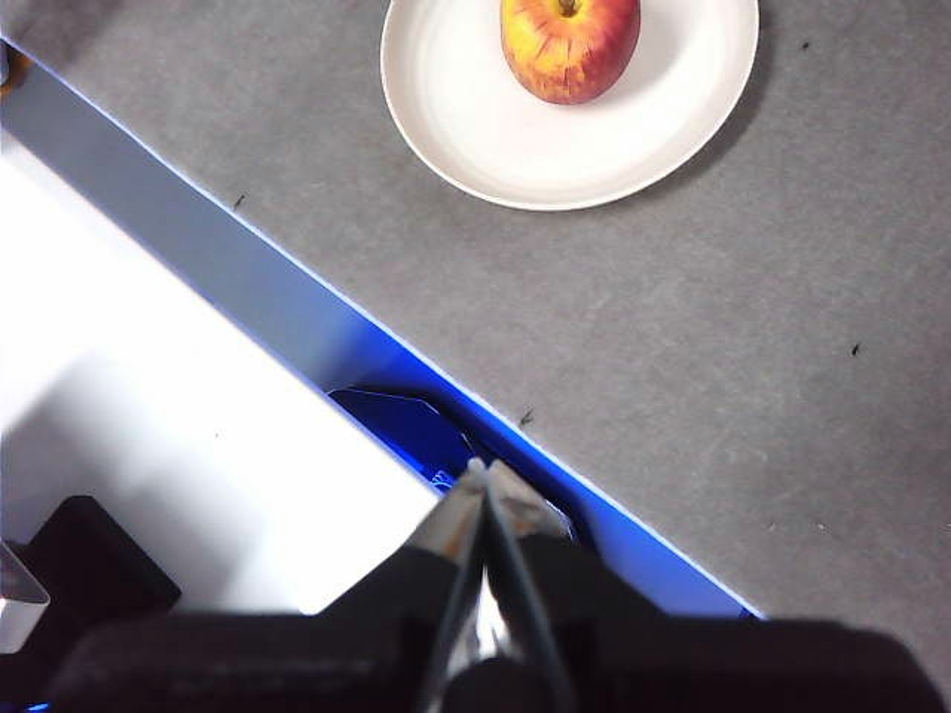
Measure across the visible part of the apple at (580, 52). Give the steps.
Actual size ≈ 6.4 cm
Edge pixels: (502, 52), (632, 52)
Apparent size = 632 - 502 = 130 px
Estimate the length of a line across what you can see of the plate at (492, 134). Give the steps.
Actual size ≈ 18.3 cm
Edge pixels: (388, 105), (734, 105)
Apparent size = 734 - 388 = 346 px
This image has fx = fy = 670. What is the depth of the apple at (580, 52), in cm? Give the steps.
Distance from the camera = focal length × actual size / apparent size = 670 × 6.4 / 130 = 33.0 cm
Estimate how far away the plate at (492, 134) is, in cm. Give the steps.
Distance from the camera = focal length × actual size / apparent size = 670 × 18.3 / 346 = 35.4 cm
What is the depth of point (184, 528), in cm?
36.7
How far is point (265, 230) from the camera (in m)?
0.397
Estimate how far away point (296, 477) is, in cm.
36.1
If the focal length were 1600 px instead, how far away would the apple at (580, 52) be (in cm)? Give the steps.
Distance from the camera = focal length × actual size / apparent size = 1600 × 6.4 / 130 = 78.8 cm
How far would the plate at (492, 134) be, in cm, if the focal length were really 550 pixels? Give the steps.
Distance from the camera = focal length × actual size / apparent size = 550 × 18.3 / 346 = 29.1 cm
